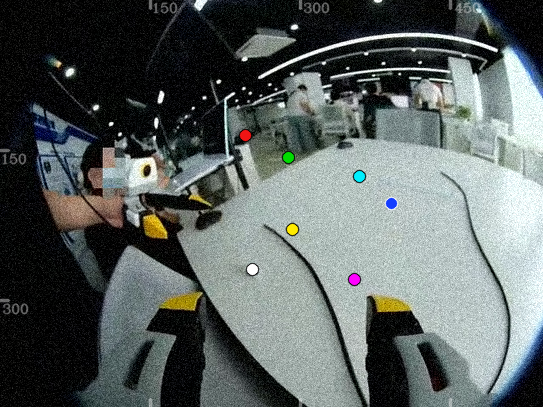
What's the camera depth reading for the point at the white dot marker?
It's about 34.6 cm away.
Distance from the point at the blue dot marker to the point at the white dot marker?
Straight line: 38.2 cm.
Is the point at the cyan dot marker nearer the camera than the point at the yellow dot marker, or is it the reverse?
Closer: the point at the yellow dot marker
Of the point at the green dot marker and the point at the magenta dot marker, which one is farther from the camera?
The point at the green dot marker.
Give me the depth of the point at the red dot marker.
The camera is 526.4 cm from the point at the red dot marker.
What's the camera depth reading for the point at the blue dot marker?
About 40.7 cm from the camera.
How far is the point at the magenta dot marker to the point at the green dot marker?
approx 371.5 cm
